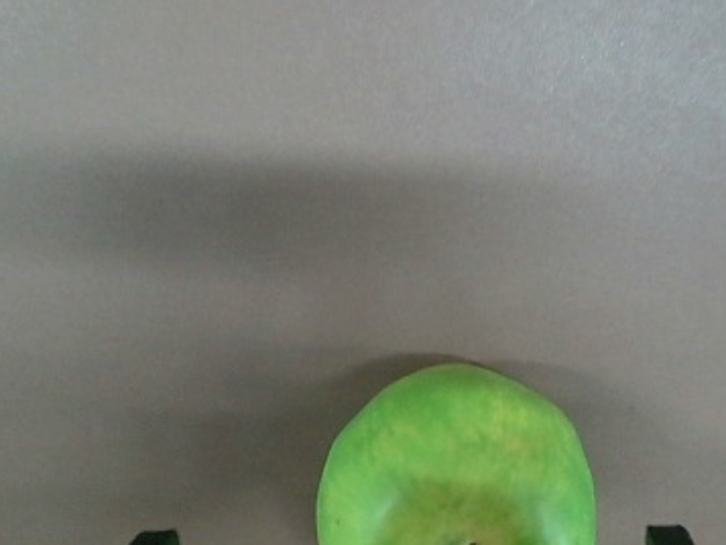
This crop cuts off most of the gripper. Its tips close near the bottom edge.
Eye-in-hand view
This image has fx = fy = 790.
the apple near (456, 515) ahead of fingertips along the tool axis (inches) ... 1
